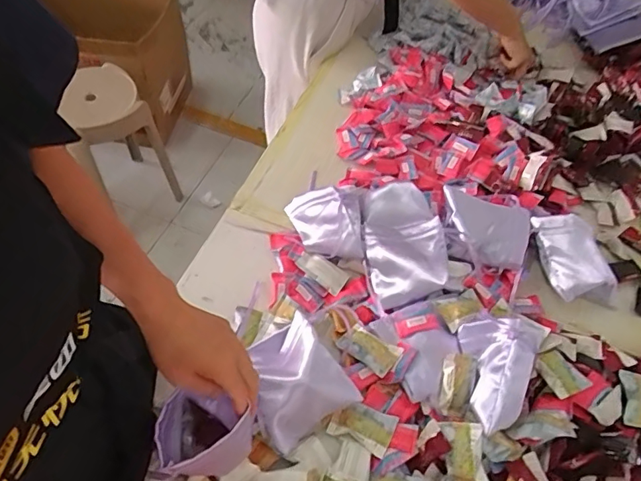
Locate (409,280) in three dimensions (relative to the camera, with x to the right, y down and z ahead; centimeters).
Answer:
(12.6, 5.7, 70.3)

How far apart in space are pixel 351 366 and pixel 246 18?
2.448 m

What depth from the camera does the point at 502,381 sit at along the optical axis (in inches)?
22.91

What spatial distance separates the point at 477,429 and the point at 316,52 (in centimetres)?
86.0

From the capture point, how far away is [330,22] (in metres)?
1.069

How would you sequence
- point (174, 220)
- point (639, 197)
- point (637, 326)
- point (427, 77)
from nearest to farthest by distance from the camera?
point (637, 326)
point (639, 197)
point (427, 77)
point (174, 220)

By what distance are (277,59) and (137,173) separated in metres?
1.025

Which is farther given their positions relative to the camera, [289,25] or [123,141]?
[123,141]

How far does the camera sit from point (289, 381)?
0.584 m

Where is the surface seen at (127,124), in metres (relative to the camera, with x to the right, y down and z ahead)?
(-0.700, -0.422, 1.797)

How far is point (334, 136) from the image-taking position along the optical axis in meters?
0.940

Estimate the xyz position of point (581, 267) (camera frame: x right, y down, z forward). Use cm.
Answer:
(38.6, 4.0, 73.4)

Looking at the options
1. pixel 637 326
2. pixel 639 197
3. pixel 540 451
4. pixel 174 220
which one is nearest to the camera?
pixel 540 451

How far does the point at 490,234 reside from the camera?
763 mm

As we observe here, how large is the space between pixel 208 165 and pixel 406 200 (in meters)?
1.350

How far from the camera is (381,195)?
0.802m

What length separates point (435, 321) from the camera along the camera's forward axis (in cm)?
67.7

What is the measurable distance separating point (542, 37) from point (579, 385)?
864mm

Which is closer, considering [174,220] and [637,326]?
[637,326]

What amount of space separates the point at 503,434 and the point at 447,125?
566mm

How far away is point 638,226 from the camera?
2.797 ft

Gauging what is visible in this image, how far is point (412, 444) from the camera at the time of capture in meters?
0.595

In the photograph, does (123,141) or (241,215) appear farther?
(123,141)
